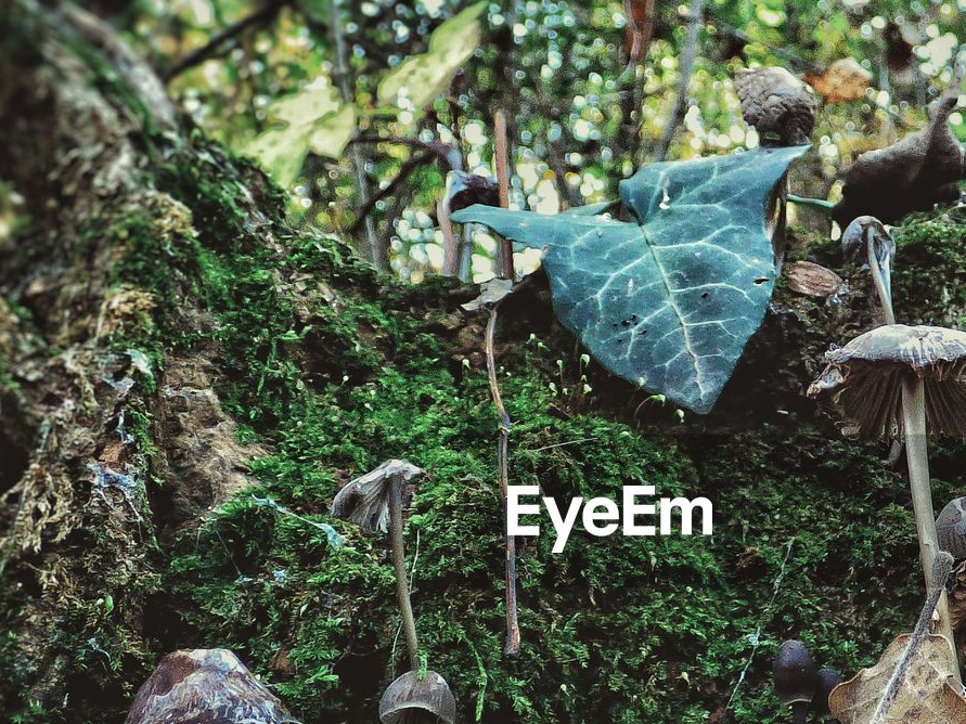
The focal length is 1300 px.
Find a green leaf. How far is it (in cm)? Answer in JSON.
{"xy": [665, 269], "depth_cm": 27.9}
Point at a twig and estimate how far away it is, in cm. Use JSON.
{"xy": [499, 406], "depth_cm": 26.8}
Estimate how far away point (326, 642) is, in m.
0.244
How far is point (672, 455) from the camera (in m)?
0.285
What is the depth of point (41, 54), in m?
0.357
